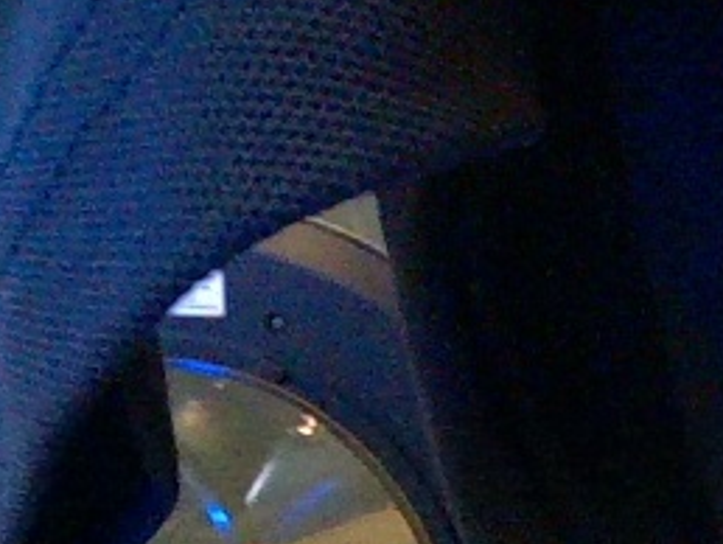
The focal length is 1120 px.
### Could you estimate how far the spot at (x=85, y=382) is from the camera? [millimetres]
~77 mm

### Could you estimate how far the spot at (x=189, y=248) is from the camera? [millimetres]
~65 mm

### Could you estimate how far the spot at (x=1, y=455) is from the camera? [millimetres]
~85 mm

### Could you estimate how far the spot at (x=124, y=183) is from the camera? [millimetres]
~68 mm

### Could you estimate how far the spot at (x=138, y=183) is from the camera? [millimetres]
~67 mm

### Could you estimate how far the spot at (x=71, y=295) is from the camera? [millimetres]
~72 mm

